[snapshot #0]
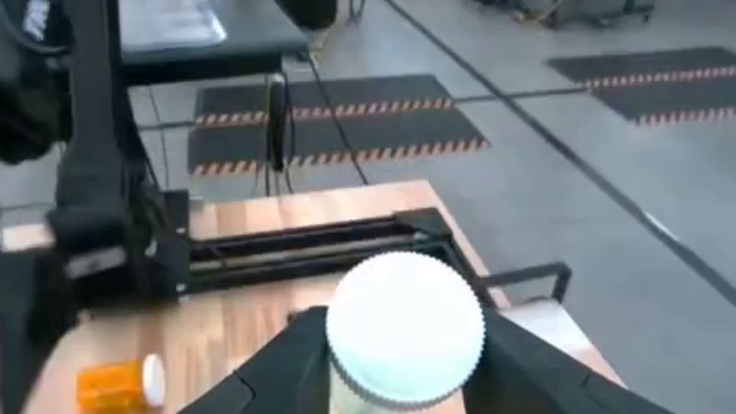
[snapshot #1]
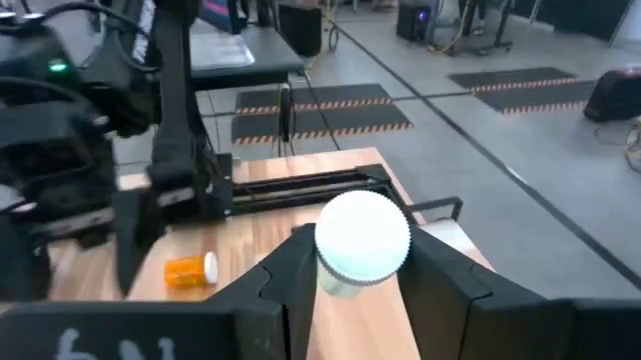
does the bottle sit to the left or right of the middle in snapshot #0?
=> left
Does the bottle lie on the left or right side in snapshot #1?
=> left
